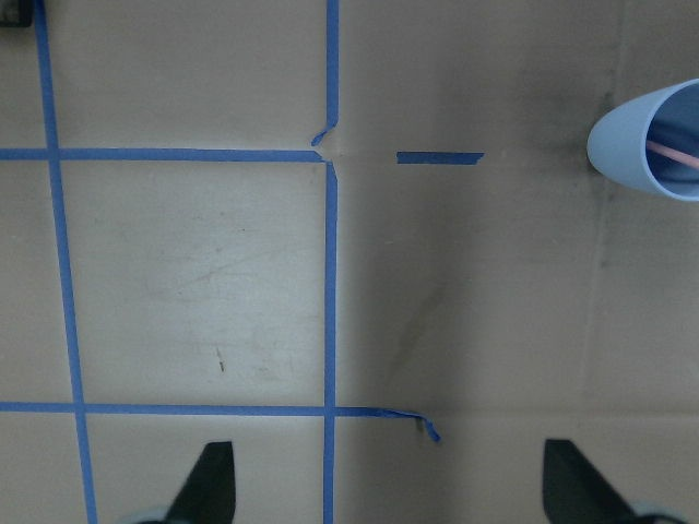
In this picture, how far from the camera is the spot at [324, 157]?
Approximately 43.5 cm.
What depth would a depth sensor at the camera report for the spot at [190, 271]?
Roughly 45.6 cm from the viewpoint.
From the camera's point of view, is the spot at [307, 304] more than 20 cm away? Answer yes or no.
yes
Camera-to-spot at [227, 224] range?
Somewhere near 44.7 cm.
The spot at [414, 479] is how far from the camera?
Looks like 50.0 cm.
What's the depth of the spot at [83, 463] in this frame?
Around 49.8 cm.
